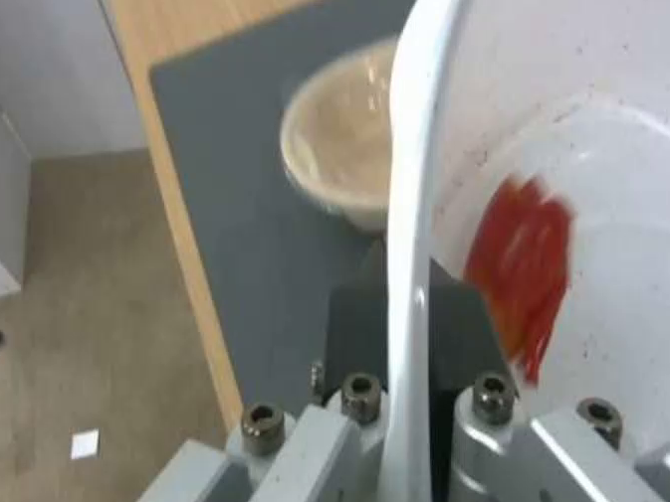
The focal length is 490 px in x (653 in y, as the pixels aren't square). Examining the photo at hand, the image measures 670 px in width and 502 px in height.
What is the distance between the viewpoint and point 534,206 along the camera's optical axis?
181mm

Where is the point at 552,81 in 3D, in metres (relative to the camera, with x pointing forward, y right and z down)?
(0.173, 0.078, -0.046)

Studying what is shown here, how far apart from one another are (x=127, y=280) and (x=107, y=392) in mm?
257

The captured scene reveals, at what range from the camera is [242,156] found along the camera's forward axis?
0.503m

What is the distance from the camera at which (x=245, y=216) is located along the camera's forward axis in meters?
0.465

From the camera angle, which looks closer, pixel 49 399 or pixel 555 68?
pixel 555 68

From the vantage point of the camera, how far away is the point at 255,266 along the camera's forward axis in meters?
0.437

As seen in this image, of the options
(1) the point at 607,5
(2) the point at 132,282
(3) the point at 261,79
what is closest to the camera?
(1) the point at 607,5

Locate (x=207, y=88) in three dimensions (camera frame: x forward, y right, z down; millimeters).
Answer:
(554, -142, -136)

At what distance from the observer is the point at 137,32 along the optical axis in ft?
2.003

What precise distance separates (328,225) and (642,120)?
30.3 centimetres

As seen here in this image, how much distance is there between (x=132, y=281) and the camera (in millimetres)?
1398

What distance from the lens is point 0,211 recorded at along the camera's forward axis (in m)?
1.417

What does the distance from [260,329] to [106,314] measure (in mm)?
1107

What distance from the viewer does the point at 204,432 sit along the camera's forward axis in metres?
1.190

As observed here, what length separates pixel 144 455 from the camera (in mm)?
1172

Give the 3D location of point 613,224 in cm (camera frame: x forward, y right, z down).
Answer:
(18.0, 10.6, -0.8)

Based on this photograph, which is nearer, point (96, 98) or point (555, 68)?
point (555, 68)

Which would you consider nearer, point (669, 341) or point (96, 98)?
point (669, 341)

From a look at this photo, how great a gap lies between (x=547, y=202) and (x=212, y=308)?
1.003ft

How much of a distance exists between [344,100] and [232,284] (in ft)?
0.522

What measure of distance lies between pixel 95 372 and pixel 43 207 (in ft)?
1.657

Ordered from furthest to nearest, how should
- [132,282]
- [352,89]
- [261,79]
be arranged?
[132,282], [261,79], [352,89]
